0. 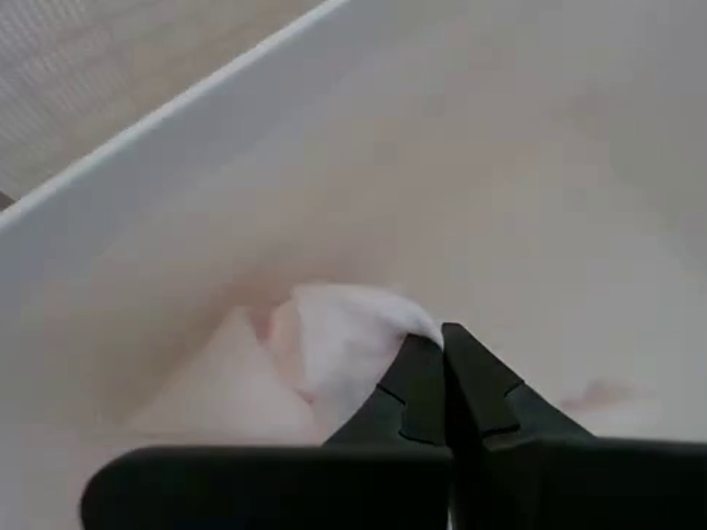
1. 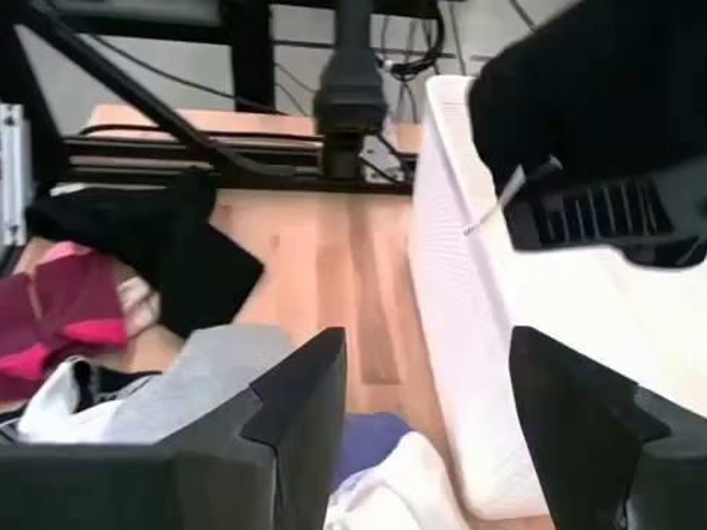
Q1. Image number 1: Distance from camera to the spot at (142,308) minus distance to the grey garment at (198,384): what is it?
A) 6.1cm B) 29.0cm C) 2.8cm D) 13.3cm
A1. D

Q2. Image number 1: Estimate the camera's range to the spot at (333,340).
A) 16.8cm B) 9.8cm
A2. B

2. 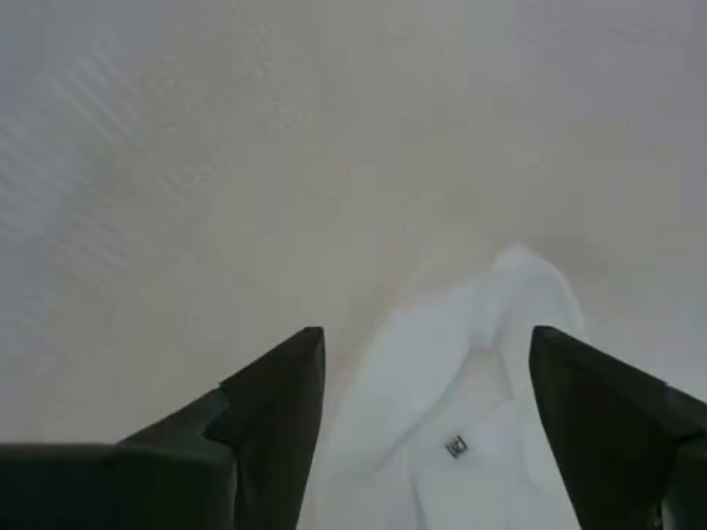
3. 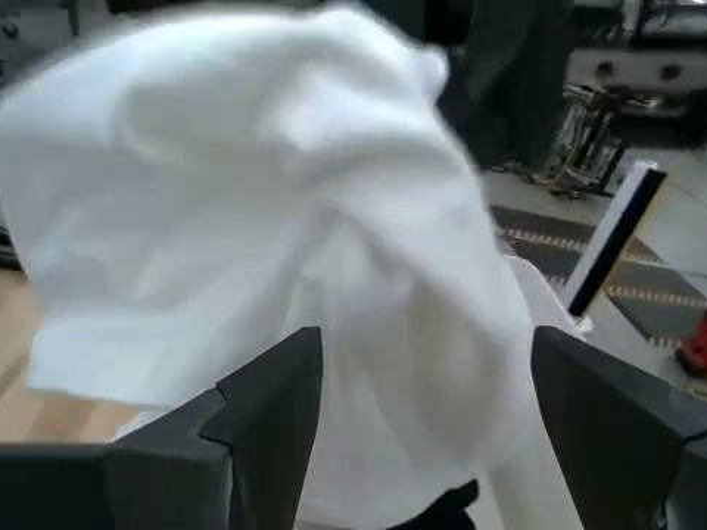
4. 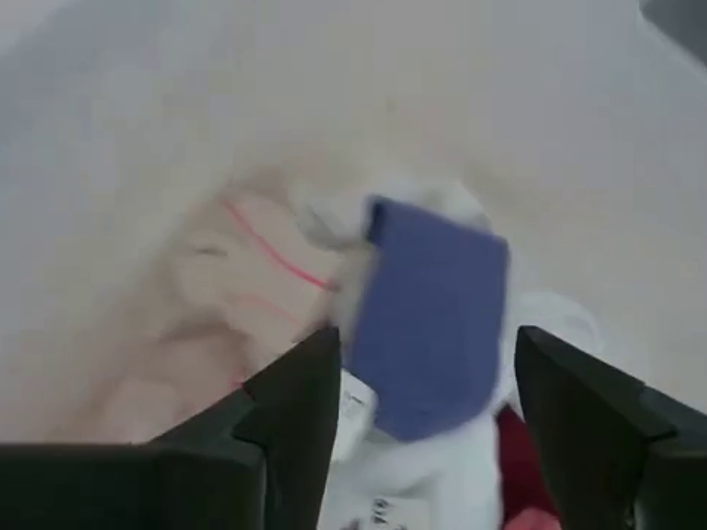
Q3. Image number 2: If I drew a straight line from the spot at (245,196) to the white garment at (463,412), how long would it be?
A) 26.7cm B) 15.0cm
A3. B

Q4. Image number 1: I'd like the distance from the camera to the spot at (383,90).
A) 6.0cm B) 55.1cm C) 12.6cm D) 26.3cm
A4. B

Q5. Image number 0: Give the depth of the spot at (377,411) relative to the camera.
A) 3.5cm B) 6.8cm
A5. B

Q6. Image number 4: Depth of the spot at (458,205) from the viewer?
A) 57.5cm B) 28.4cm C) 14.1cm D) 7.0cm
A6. B

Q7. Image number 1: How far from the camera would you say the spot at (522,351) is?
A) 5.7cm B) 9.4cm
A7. B

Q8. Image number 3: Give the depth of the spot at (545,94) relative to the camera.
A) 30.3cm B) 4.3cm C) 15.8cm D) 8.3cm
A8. C

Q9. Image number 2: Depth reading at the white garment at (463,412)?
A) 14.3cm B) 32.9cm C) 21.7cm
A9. C

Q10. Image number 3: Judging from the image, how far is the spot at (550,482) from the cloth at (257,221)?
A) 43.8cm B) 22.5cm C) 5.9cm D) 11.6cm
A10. A

